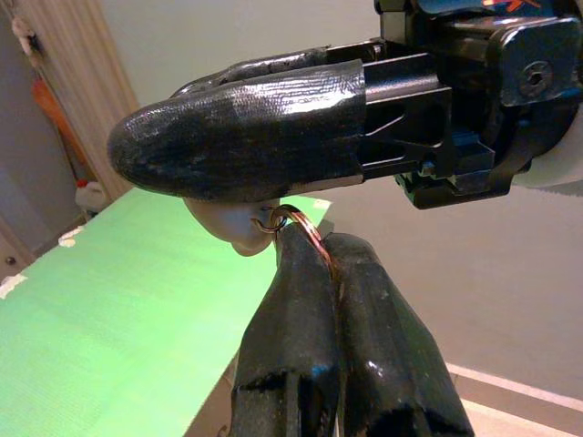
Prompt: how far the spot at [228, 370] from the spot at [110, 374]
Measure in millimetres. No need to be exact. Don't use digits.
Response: one hundred forty-six millimetres

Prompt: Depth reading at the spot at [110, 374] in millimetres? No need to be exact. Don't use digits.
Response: four hundred forty-six millimetres

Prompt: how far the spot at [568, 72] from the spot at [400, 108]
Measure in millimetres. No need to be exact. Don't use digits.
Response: thirty-five millimetres

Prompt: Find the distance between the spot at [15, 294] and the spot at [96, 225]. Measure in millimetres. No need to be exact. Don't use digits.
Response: one hundred eighty-three millimetres

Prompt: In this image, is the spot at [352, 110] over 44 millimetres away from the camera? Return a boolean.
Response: true

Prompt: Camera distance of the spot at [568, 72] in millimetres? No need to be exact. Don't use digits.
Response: seventy-seven millimetres

